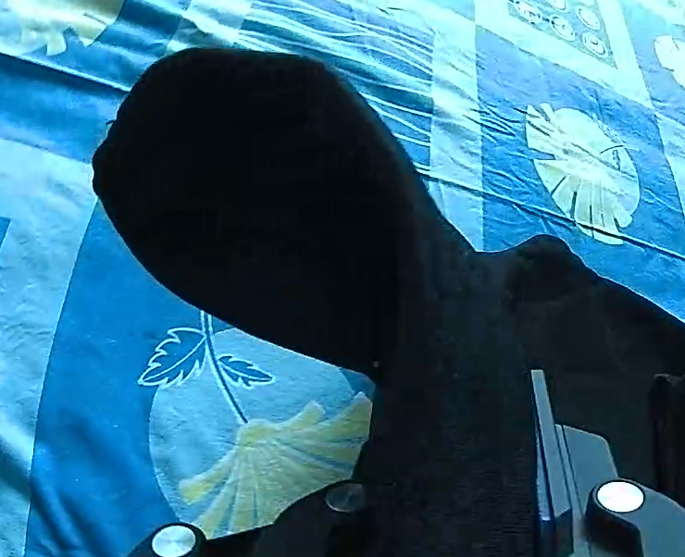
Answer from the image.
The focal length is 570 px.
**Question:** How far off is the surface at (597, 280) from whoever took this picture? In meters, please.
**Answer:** 0.332m.

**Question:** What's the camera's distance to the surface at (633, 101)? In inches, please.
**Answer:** 19.3in.

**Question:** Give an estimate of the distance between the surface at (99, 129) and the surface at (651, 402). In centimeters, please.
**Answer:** 35.8cm.

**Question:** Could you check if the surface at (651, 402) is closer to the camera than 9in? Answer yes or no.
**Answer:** No.

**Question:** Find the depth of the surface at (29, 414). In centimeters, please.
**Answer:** 21.0cm.

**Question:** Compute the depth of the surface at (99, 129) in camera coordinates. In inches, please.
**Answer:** 11.0in.

